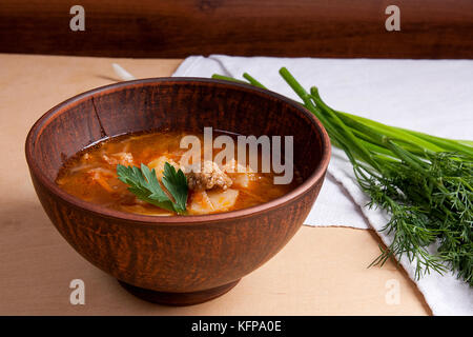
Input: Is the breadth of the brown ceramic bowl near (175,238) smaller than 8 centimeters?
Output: no
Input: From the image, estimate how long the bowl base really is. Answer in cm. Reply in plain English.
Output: In real life, the bowl base is about 6.4 centimeters long.
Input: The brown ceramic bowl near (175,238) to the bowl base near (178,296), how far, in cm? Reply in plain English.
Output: A straight line from the brown ceramic bowl near (175,238) to the bowl base near (178,296) would be 7.0 centimeters long.
